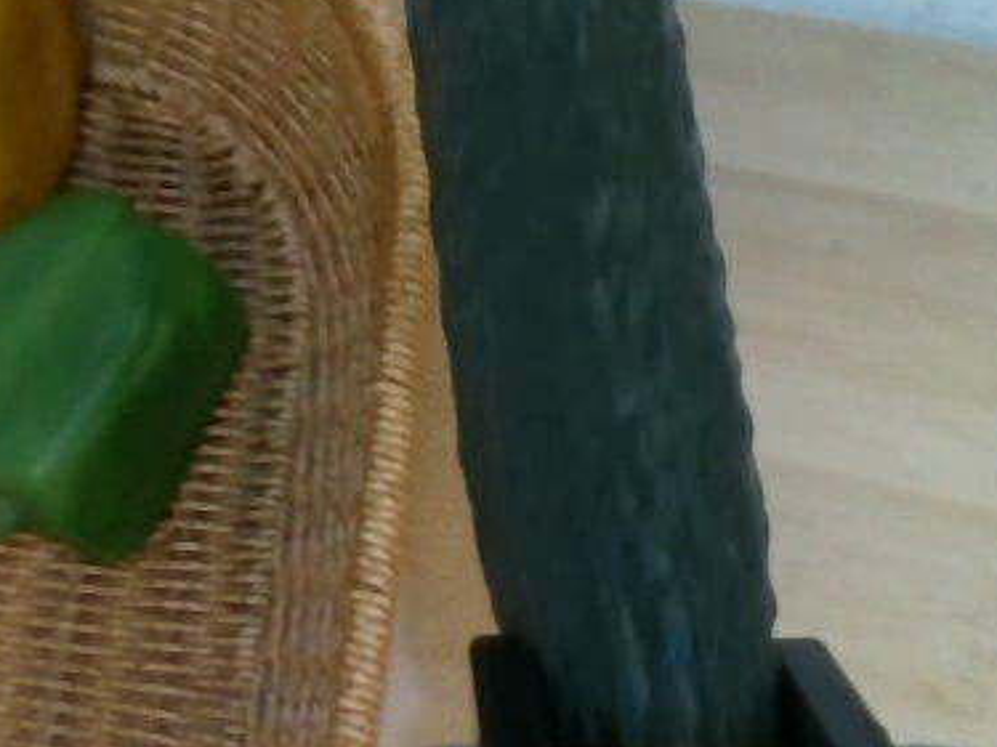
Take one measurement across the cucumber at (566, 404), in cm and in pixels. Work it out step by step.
True size ≈ 3.1 cm
Edges: (459, 422), (740, 375)
Size in pixels = √((740 − 459)² + (422 − 375)²) = 285 px
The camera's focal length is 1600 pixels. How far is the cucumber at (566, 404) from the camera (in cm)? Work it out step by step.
Distance = focal length × true size / size in pixels = 1600 × 3.1 / 285 = 17.4 cm
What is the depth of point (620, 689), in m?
0.157
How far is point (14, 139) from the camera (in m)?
0.411
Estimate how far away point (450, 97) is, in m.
0.185
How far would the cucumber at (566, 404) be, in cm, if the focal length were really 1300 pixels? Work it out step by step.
Distance = focal length × true size / size in pixels = 1300 × 3.1 / 285 = 14.1 cm
